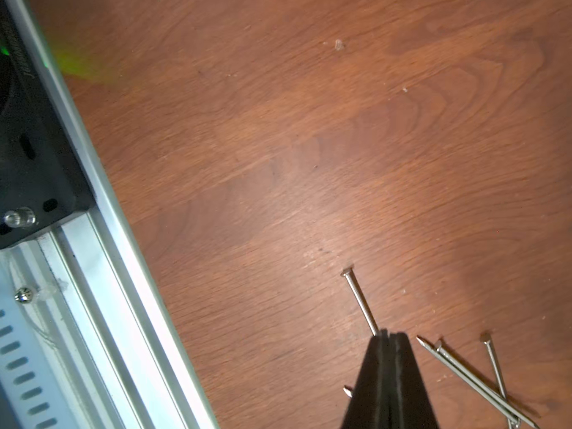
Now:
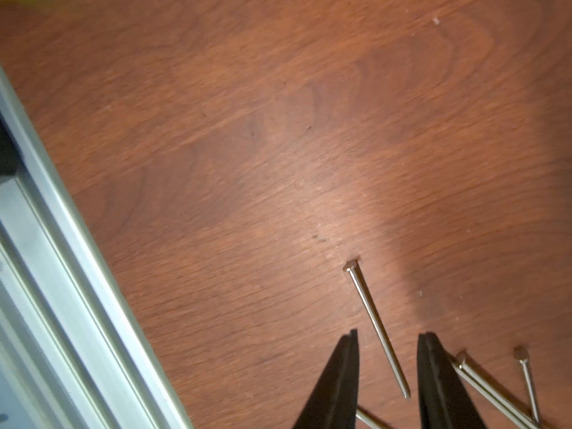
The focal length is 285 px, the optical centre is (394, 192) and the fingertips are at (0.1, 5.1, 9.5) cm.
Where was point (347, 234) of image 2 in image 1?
[345, 246]
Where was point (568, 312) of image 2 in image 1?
[520, 301]
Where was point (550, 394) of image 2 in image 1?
[513, 372]
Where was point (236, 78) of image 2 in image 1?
[262, 133]
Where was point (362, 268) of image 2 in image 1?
[356, 274]
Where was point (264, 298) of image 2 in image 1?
[279, 302]
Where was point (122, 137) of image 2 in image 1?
[174, 179]
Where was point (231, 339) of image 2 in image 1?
[253, 339]
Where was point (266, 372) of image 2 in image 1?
[280, 367]
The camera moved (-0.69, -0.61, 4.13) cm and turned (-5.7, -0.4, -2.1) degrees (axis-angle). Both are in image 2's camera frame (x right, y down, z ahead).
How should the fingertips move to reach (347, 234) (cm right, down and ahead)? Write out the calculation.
Match in image 1: (345, 246)
Lens distortion: small, but non-square pixels can throw off triangulation
Estimated depth ≈ 13.1 cm
Right of the camera = (x - centre x) · depth / focal length = (347 - 394) · 13.1 / 285 = -2.2 cm
Down from the camera = (y - centre y) · depth / focal length = (234 - 192) · 13.1 / 285 = 1.9 cm
From the fingertips = (right, down, depth) - fingertips = (-2.2, 1.9, 13.1) - (0.1, 5.1, 9.5) = (-2.3, -3.2, 3.6) cm
Between the fingers? no
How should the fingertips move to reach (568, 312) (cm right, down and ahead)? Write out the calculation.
Match in image 1: (520, 301)
Lens distortion: small
Without the rotation = (520, 301) rotated by (5.7, 0.4, 2.1) degrees = (515, 274)
Disparity in x = 515 - 568 = -53 px
Pixels from centre = 515 - 394 = 121 px
Depth = (focal length · move right - pixels from centre · move ahead) / disparity = (285 · (-0.69) - 121 · 4.13) / (-53) = (-196.65 - 499.73) / (-53) = -696.38 / (-53) = 13.1 cm
Right of the camera ≈ 8.0 cm
Down from the camera ≈ 5.2 cm
From the fingertips = (right, down, depth) - fingertips = (8.0, 5.2, 13.1) - (0.1, 5.1, 9.5) = (7.9, 0.1, 3.6) cm
Between the fingers? no
